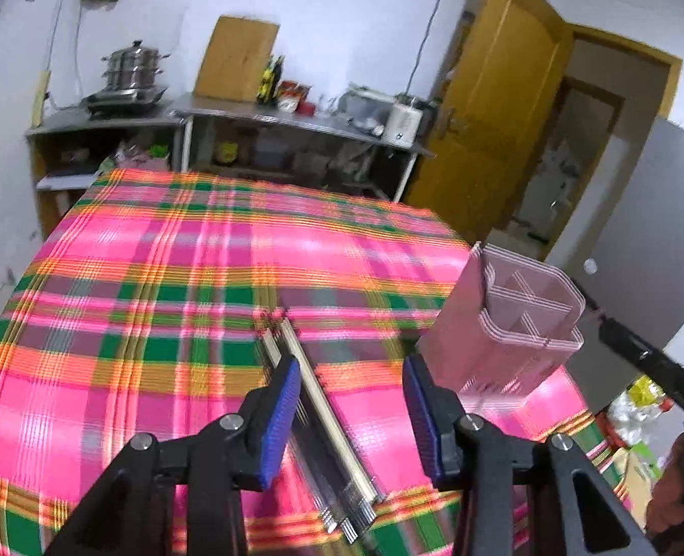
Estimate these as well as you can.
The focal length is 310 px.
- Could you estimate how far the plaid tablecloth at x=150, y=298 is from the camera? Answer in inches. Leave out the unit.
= 11.4
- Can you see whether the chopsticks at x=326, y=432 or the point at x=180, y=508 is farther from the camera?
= chopsticks at x=326, y=432
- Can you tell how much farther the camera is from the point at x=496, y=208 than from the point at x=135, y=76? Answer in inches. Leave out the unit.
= 42.3
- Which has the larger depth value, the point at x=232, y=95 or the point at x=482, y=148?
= point at x=482, y=148
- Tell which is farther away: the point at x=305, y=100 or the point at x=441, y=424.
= point at x=305, y=100
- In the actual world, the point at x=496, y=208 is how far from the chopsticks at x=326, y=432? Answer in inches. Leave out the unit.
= 81.9
